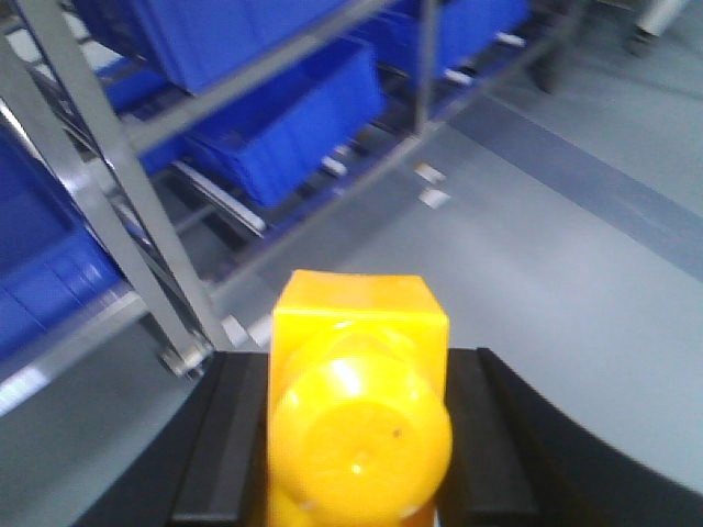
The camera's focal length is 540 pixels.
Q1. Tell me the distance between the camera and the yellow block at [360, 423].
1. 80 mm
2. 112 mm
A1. 1

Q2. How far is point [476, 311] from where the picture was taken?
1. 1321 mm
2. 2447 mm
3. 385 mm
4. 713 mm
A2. 1

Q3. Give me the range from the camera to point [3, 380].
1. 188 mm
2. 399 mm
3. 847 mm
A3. 3

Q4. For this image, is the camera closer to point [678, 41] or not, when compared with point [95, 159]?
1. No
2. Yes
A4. 1

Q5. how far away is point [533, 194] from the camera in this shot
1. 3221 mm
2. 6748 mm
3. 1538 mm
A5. 3

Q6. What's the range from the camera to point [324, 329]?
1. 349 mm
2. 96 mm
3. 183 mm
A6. 2

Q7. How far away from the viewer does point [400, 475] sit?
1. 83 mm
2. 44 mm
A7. 1

